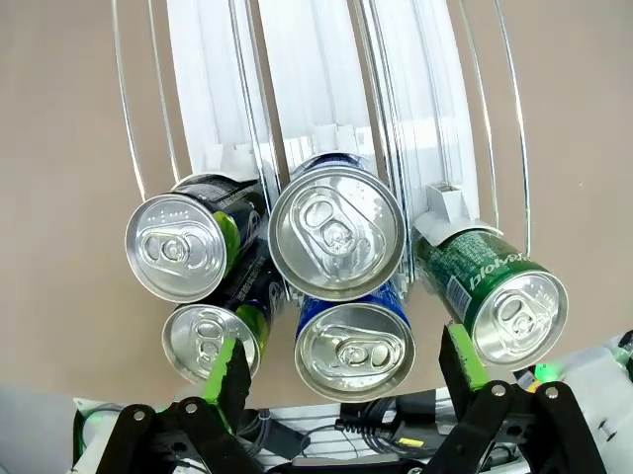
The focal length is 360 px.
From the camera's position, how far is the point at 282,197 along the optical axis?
0.432ft

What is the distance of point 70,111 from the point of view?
10.13 inches

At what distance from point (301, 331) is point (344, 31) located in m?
0.210

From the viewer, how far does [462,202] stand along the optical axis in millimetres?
220

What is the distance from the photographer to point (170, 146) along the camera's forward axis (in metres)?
0.262

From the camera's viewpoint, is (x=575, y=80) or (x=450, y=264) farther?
(x=575, y=80)

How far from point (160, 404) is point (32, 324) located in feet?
0.627

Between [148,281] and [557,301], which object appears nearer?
[557,301]

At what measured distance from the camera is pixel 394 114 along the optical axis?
0.803 ft

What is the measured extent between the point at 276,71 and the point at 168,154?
10.8 centimetres

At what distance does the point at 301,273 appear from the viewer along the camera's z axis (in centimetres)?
13.6

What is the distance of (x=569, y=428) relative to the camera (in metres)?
0.070

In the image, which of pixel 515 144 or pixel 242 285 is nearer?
pixel 242 285

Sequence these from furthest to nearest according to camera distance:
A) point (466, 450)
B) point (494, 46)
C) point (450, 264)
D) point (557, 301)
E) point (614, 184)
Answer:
1. point (614, 184)
2. point (494, 46)
3. point (450, 264)
4. point (557, 301)
5. point (466, 450)

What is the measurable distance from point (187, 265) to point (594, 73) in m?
0.355

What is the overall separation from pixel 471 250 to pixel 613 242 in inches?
9.10

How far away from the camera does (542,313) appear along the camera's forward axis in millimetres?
138

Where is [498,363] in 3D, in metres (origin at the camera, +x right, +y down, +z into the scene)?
(0.085, 0.057, 0.144)

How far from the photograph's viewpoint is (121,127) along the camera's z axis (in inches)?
10.28

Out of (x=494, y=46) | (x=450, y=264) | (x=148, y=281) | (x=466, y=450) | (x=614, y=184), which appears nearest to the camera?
(x=466, y=450)

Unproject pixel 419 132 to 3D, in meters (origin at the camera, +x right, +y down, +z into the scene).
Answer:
(0.076, -0.079, 0.247)

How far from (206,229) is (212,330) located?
0.050 meters

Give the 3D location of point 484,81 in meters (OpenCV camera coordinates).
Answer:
(0.130, -0.123, 0.236)
